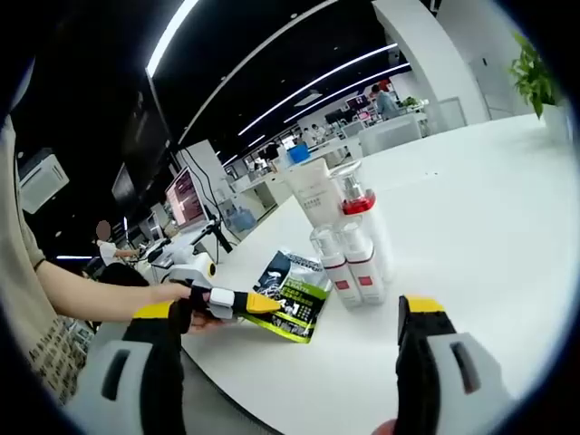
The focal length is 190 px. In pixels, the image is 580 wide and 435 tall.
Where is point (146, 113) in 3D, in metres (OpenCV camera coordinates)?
(-0.506, -0.371, 0.464)

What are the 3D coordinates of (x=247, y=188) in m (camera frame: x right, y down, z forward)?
(-0.784, -0.571, 3.632)

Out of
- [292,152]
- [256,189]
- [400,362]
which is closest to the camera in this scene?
[400,362]

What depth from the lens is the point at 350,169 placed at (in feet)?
0.652

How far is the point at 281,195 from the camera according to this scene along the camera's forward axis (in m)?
3.194

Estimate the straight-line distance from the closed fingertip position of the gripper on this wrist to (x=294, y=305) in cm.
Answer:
14.5

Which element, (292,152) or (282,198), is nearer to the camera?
(292,152)

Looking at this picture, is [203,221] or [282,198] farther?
[282,198]

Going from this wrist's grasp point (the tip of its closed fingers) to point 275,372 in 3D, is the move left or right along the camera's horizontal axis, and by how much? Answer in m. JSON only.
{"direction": "left", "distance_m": 0.027}

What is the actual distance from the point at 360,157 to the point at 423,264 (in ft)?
7.309

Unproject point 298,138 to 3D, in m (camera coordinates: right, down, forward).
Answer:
(0.303, -2.307, 5.224)

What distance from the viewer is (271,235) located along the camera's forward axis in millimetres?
644

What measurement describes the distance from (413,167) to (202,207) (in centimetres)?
76.2

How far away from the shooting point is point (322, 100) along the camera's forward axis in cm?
479.6

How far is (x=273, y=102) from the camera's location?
14.365 ft

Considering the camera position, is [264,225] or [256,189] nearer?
[264,225]

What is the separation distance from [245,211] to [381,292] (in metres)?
3.637

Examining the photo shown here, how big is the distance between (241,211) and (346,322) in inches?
143.94

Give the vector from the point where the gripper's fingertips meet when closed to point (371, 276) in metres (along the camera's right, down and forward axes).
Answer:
(0.079, 0.010, 0.060)

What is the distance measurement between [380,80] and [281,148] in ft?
13.303

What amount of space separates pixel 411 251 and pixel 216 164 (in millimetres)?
4914

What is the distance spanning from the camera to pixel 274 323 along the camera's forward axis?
235mm

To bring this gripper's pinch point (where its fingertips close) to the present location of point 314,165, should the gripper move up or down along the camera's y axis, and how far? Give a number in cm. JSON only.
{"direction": "up", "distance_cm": 11.6}

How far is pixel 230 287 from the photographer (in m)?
0.446

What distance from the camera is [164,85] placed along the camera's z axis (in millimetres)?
1823

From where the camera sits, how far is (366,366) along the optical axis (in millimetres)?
140

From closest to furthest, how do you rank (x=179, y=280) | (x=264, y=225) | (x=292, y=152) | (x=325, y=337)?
1. (x=325, y=337)
2. (x=179, y=280)
3. (x=264, y=225)
4. (x=292, y=152)
